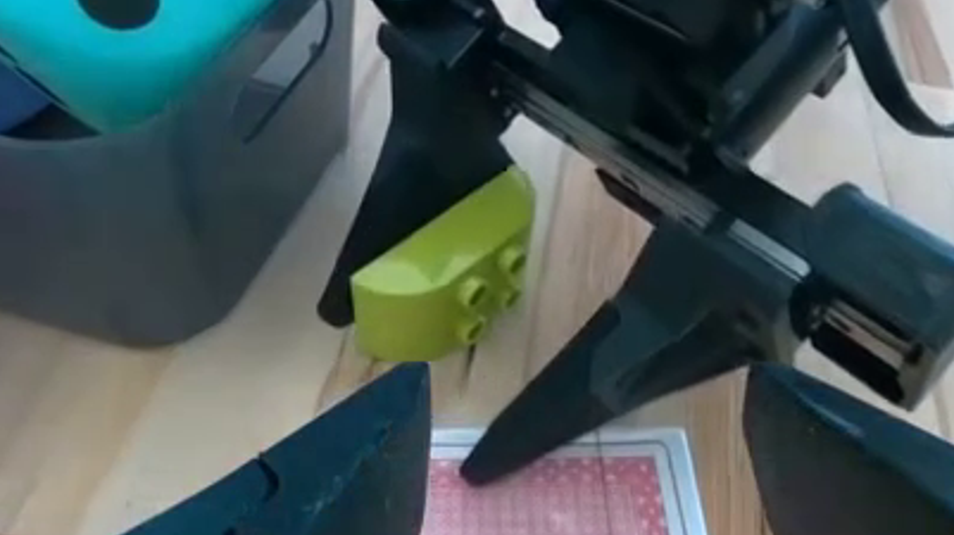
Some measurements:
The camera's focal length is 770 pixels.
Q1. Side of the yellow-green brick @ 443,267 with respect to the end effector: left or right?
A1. That's left.

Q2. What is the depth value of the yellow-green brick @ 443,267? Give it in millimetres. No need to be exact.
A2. It's roughly 206 millimeters from the lens.

